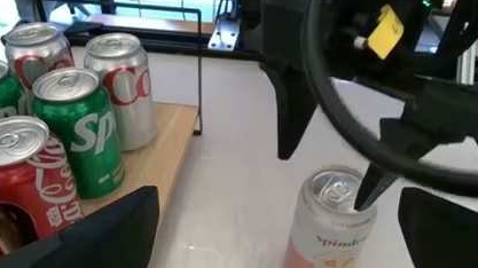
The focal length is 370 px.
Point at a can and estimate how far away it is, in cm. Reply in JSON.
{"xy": [327, 237], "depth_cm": 29.4}
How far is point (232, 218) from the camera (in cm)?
42.8
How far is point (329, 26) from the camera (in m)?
0.18
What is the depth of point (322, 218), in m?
0.29
